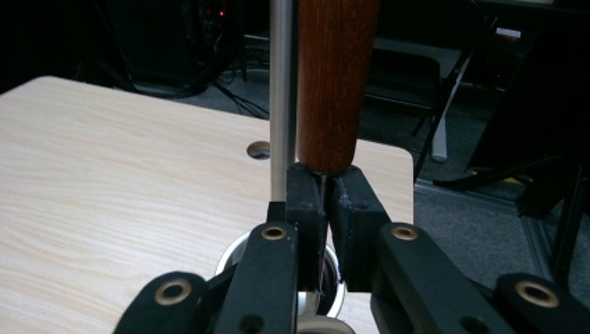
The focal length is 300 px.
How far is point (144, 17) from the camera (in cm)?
155.0
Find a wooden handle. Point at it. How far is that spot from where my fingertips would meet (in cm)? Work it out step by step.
Where the fingertips would meet: at (318, 190), depth ≈ 11.2 cm
Wooden handle: at (337, 21), depth ≈ 7.0 cm
Forward = object depth − fingertip depth = 7.0 − 11.2 = -4.2 cm
Right of the fingertips ≈ 0.1 cm
Down from the fingertips ≈ -4.2 cm
Straight-line distance = √(forward² + right² + down²) = √((-4.2)² + 0.1² + (-4.2)²) = 5.9 cm
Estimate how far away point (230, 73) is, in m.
2.109
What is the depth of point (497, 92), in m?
2.028
